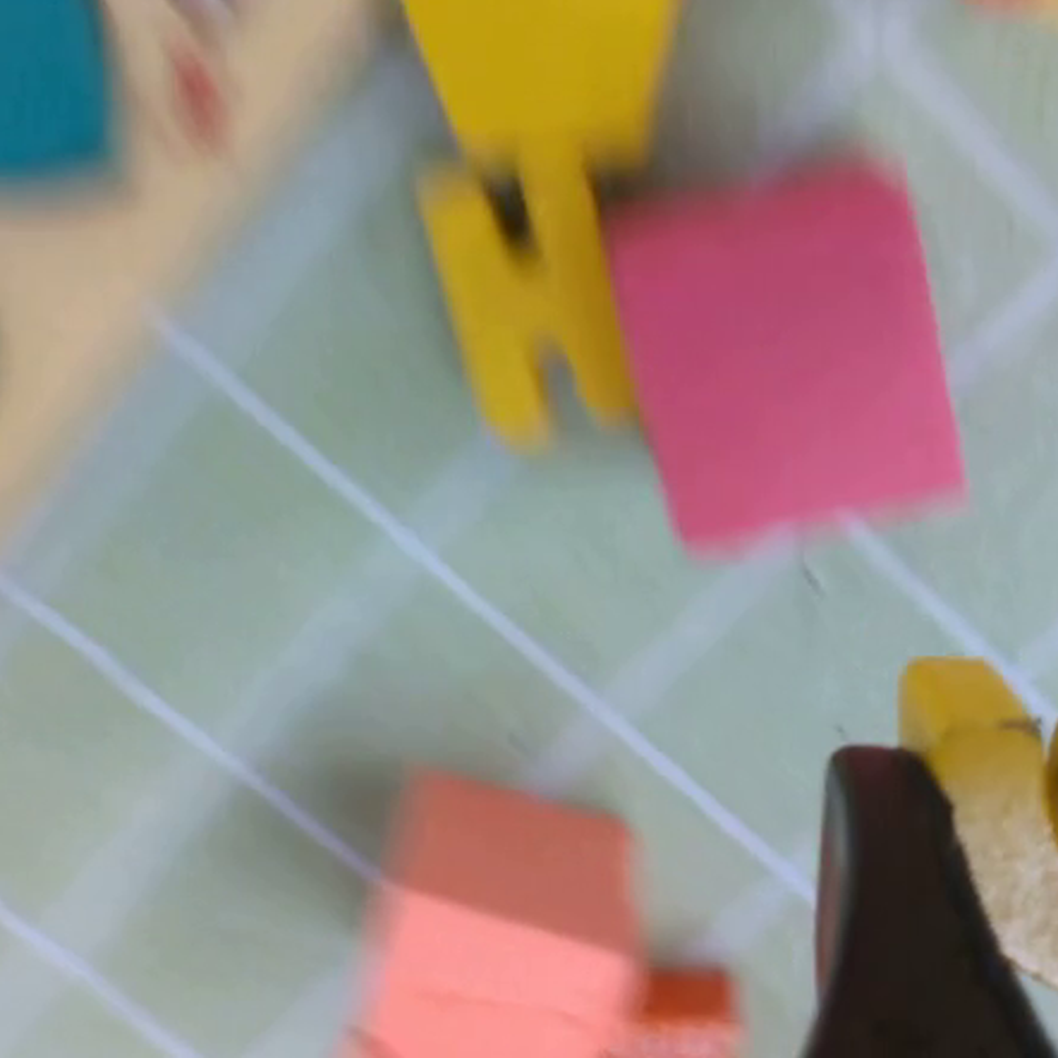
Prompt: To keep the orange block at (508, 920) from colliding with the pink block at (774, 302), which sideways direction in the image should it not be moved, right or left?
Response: right

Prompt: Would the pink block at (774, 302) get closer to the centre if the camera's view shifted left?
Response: no

